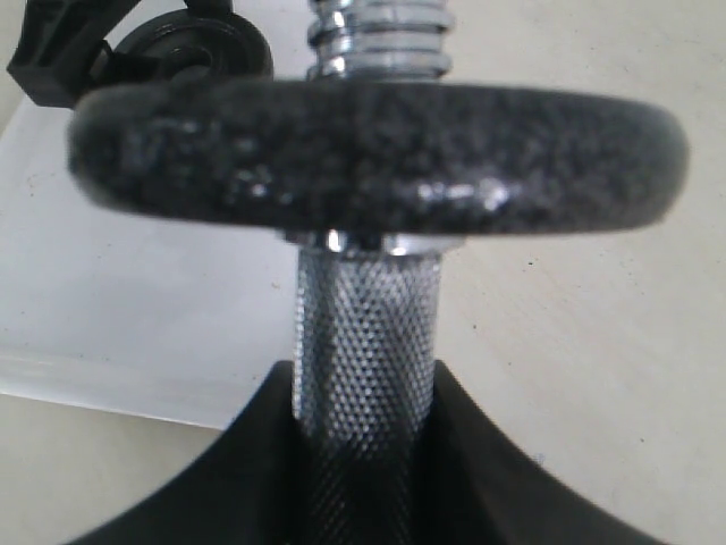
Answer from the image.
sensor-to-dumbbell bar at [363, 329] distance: 8 cm.
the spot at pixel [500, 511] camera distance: 6 cm.
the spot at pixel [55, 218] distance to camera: 28 cm.
